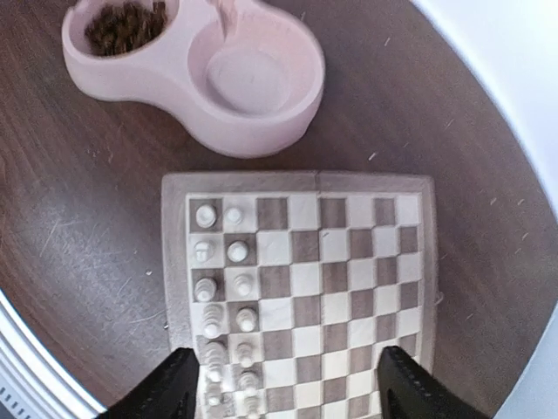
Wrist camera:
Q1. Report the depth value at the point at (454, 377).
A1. 32.7 cm.

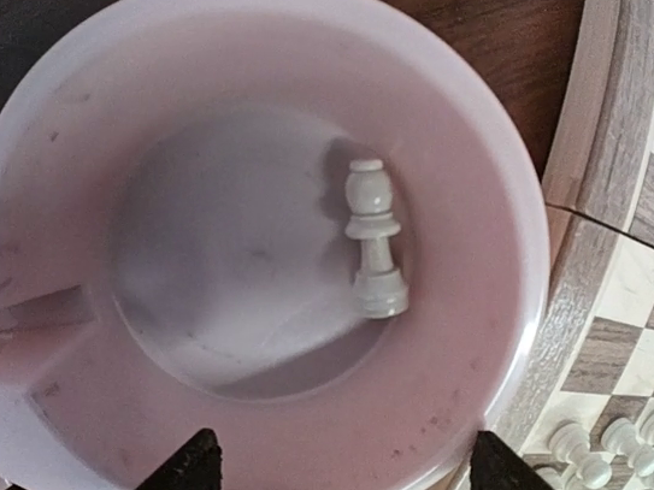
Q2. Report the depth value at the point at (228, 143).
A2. 10.6 cm.

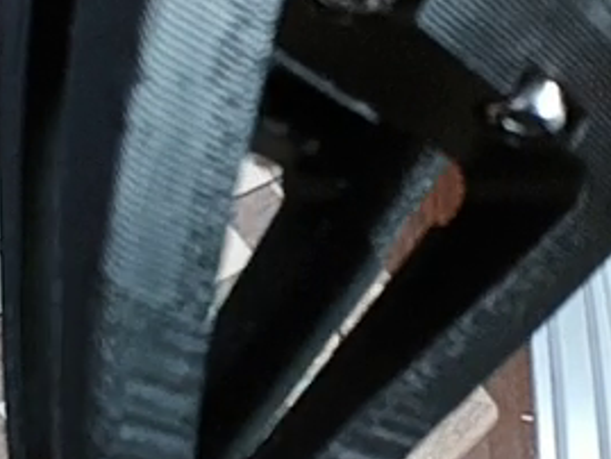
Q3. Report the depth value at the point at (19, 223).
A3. 7.5 cm.

